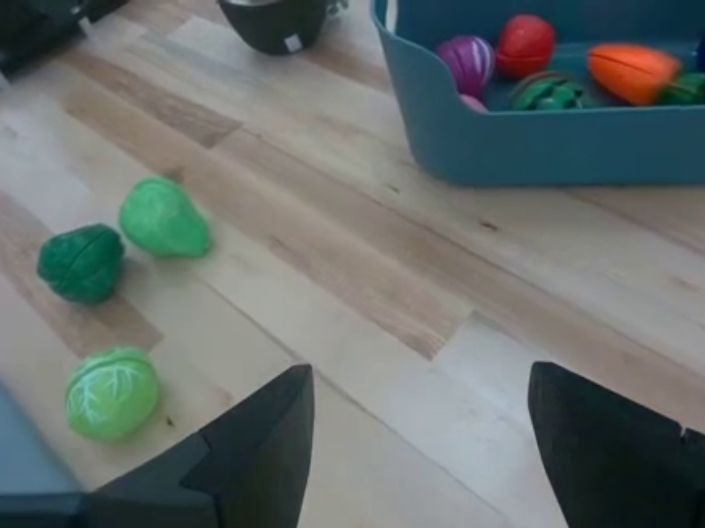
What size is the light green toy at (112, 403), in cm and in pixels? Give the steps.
Actual span: about 4.8 cm
Edge pixels: (112, 350), (112, 440)
Apparent span = 440 - 350 = 90 px
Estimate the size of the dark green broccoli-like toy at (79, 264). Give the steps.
Actual span: about 5.1 cm
Edge pixels: (73, 301), (87, 225)
Apparent span = sqrt((87 - 73)^2 + (301 - 225)^2) = 77 px
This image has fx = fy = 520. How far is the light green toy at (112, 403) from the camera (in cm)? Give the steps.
Depth = focal length * actual span / apparent span = 520 * 4.8 / 90 = 27.7 cm
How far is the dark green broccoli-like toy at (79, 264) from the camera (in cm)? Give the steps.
Depth = focal length * actual span / apparent span = 520 * 5.1 / 77 = 34.4 cm
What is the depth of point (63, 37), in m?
0.557
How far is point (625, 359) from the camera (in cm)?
28.7
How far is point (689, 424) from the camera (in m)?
0.264
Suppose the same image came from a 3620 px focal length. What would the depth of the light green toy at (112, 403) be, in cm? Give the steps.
Depth = focal length * actual span / apparent span = 3620 * 4.8 / 90 = 193.1 cm
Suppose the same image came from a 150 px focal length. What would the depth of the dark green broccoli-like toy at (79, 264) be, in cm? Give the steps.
Depth = focal length * actual span / apparent span = 150 * 5.1 / 77 = 9.9 cm
